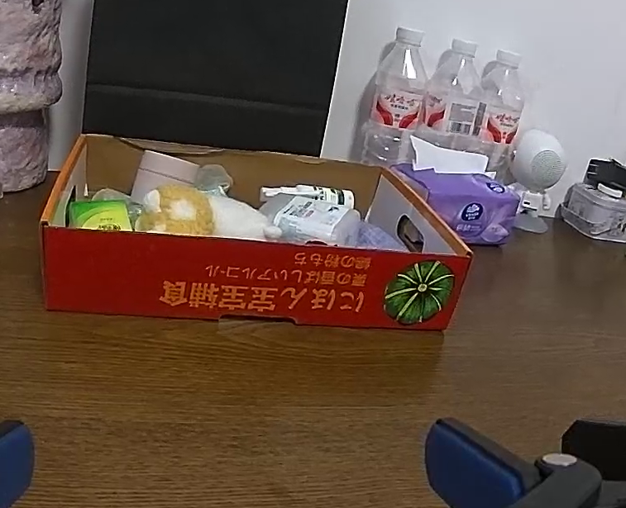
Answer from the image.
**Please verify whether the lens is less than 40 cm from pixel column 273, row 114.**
No

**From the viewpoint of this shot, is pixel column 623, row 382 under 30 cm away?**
No

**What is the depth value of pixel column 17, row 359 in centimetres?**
36.9

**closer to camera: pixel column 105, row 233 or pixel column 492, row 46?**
pixel column 105, row 233

